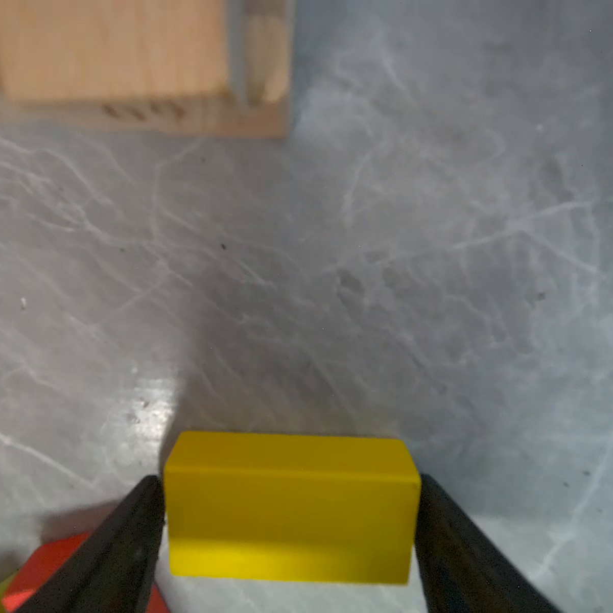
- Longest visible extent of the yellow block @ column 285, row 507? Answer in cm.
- ~5.9 cm.
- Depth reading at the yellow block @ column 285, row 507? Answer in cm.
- ~8.1 cm.
